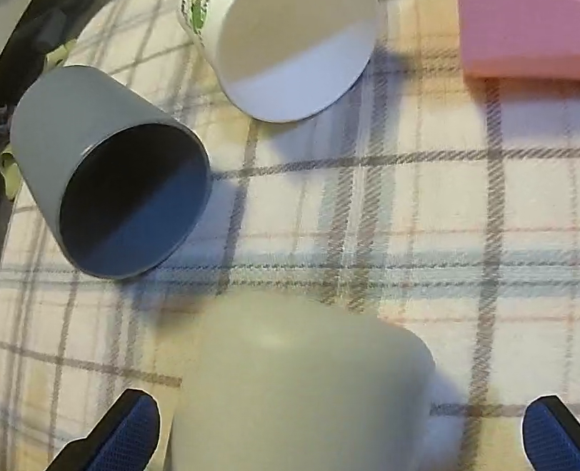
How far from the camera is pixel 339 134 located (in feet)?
0.587

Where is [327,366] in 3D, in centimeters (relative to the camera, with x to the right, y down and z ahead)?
(0.8, 2.7, 8.9)

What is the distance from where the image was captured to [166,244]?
0.194 meters

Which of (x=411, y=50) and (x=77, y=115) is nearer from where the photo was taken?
(x=77, y=115)

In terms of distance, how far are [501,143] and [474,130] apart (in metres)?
0.011

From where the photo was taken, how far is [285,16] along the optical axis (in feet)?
0.484

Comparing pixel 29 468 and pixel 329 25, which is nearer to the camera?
pixel 329 25

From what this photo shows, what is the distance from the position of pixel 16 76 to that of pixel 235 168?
1783 mm

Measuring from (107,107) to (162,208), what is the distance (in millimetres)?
61

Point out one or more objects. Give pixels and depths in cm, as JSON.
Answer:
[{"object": "pink faceted cup", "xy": [579, 4], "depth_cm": 10.1}, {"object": "grey cup", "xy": [108, 175], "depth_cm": 21.6}, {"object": "white leaf-printed cup", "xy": [293, 33], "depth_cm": 15.4}, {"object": "plaid-covered table", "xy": [522, 254], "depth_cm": 13.5}]

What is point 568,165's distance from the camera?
0.136 meters

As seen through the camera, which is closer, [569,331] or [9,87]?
[569,331]

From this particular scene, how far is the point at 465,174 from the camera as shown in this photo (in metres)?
0.152

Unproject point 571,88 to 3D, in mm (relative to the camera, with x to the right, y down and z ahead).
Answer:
(110, -62, 143)

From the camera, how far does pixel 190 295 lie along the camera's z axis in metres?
0.185

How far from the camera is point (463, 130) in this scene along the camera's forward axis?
0.157 m

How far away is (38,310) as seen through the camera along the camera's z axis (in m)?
0.231

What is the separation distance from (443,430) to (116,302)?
15.8 cm
